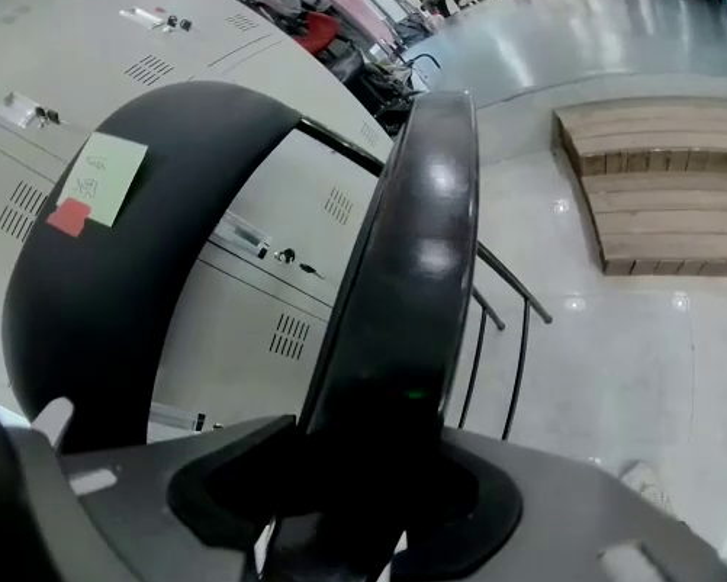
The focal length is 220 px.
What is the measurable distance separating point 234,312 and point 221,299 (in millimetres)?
27

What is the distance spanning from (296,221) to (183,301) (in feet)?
0.739

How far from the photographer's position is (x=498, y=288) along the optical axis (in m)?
0.720

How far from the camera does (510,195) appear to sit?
2.811ft

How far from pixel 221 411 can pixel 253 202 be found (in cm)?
32.3

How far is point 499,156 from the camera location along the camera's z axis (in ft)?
3.068

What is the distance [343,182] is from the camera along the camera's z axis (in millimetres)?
462

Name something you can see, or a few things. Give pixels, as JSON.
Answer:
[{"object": "backrest", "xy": [122, 266]}]

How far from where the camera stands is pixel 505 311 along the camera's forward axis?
2.194ft

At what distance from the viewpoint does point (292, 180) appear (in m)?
0.368

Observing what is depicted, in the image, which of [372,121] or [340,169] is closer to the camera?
[340,169]

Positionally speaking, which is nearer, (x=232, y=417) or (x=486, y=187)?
(x=232, y=417)

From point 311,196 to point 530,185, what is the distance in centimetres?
95.7

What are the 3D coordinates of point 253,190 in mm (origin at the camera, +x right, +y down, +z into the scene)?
(-173, -164, 314)

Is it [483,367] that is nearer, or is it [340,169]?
[340,169]

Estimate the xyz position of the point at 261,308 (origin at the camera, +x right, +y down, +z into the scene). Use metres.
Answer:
(-0.156, 0.025, 0.315)

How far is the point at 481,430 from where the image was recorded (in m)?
0.546

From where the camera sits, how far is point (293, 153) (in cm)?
37.3
